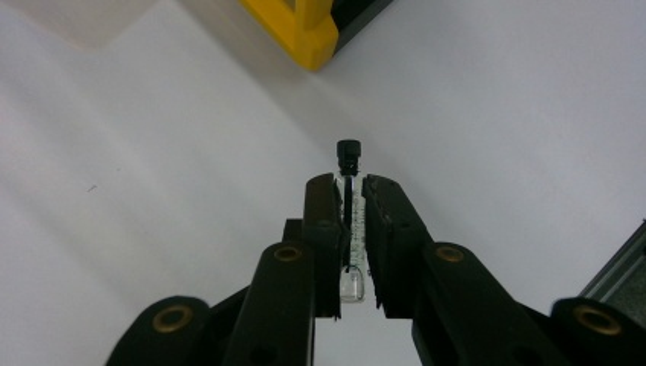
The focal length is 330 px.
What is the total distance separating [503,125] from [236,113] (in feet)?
0.599

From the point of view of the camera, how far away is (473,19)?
22.9 cm

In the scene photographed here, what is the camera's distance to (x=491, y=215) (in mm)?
228

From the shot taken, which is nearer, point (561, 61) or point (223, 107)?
point (223, 107)

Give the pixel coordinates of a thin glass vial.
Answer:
[355, 229]

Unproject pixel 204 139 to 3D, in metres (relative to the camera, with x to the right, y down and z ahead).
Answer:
(-0.075, -0.028, 0.211)

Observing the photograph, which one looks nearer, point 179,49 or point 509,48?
point 179,49

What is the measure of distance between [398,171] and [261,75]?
11.0cm

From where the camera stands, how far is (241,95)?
214 millimetres

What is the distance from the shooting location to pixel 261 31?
0.215 metres

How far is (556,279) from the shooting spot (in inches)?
9.09

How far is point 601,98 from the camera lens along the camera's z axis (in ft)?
0.780

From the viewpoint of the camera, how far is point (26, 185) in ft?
0.655

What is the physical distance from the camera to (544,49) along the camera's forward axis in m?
0.234

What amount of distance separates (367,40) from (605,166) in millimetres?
194

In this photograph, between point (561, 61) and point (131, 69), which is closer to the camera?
point (131, 69)

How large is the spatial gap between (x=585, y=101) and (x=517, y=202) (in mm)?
90

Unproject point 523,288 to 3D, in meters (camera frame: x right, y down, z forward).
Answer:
(0.140, 0.073, 0.228)
